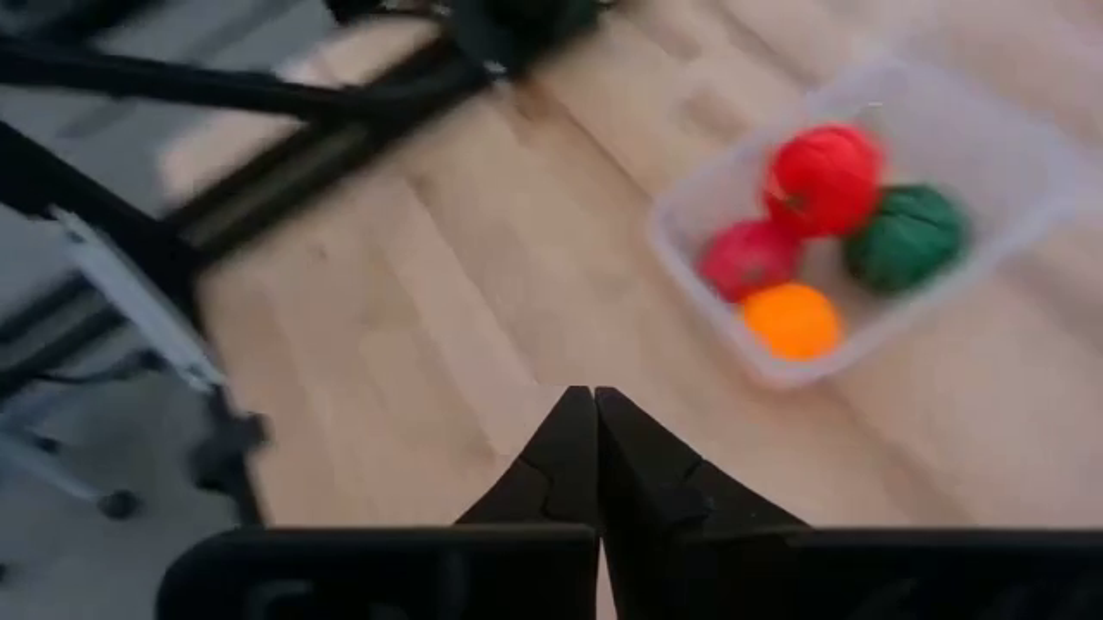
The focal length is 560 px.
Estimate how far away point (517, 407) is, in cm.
35.3
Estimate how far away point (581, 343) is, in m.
0.36
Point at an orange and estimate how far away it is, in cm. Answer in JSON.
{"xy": [790, 316], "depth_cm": 28.2}
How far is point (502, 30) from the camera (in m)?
0.47
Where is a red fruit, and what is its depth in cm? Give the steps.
Pixel: (748, 264)
Edges: (736, 224), (763, 289)
Apparent size = √((763 − 736)² + (289 − 224)²) = 70 px
Real size ≈ 4.0 cm
Depth = focal length × real size / apparent size = 560 × 4.0 / 70 = 32.0 cm
